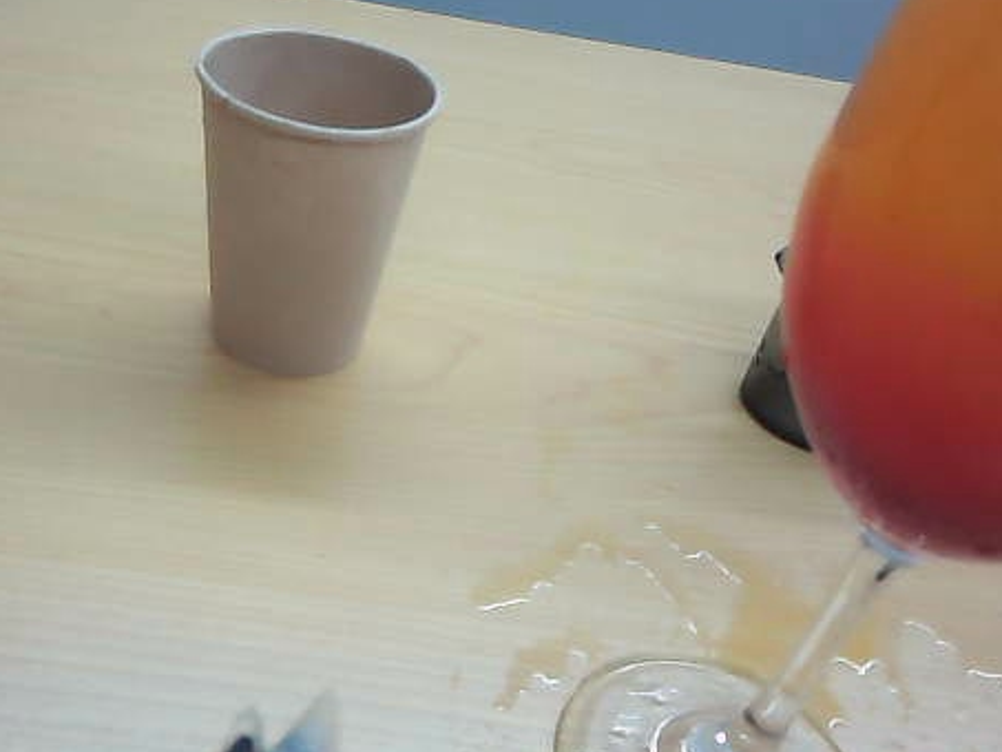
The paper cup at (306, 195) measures 6.0 centimetres across.
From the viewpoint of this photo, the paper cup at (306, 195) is 28.6 centimetres away.
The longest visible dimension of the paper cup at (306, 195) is 10.9 centimetres.
